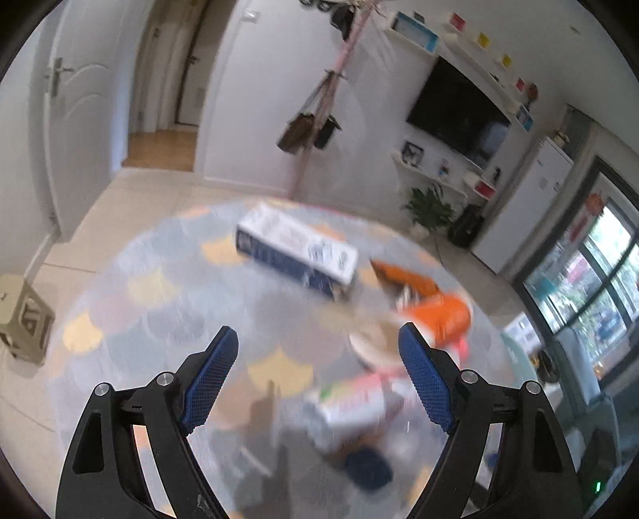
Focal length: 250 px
Which one is farther, camera-wise: the white box near column 295, row 248 or the spot at pixel column 373, row 468? Return JSON.
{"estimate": "white box near column 295, row 248"}
please estimate depth for the spot at pixel column 495, row 183
(in mm) Return JSON.
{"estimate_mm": 2081}
how far away is the spot at pixel column 213, row 315 from the camera in this shot
(in mm) Return JSON.
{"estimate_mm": 207}
Roughly how much farther back than the spot at pixel column 360, row 364 is the spot at pixel column 456, row 259 (mm)? Return JSON.
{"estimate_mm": 1987}
Determine the distance from the spot at pixel column 373, row 468 to the white box near column 295, row 248. (in mm) Return JSON.
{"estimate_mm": 229}
